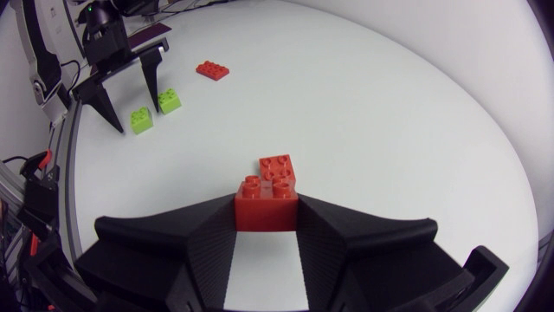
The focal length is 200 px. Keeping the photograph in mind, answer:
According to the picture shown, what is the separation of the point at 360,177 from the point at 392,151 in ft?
0.224

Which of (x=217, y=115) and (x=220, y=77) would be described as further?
(x=220, y=77)

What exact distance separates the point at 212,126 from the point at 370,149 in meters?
0.207

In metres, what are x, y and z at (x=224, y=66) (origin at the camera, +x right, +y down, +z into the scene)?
(-0.087, -0.153, 0.351)

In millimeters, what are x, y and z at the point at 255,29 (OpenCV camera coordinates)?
(-38, -319, 475)

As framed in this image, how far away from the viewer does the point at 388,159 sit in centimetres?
21.5

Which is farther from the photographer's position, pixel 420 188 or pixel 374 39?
pixel 374 39

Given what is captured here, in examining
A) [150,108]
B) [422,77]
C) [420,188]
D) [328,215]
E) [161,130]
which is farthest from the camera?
[422,77]

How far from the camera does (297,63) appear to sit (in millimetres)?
348

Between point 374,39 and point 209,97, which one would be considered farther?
point 374,39

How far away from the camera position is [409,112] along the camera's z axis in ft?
0.883

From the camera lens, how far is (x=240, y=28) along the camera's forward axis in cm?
49.1

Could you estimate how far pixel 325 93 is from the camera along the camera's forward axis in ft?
0.961

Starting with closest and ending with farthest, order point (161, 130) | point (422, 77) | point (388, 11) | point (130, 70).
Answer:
point (161, 130)
point (422, 77)
point (130, 70)
point (388, 11)

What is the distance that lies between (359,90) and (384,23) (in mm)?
425

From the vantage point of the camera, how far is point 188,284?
3.7 cm

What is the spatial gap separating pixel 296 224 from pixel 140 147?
244mm

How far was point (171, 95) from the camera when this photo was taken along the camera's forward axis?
26.8 centimetres

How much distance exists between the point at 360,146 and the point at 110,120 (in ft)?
1.133

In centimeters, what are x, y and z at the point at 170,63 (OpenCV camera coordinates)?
(-22.5, -18.7, 38.1)

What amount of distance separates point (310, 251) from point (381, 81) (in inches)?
14.21

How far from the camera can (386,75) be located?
334mm

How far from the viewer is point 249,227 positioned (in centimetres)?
9.6
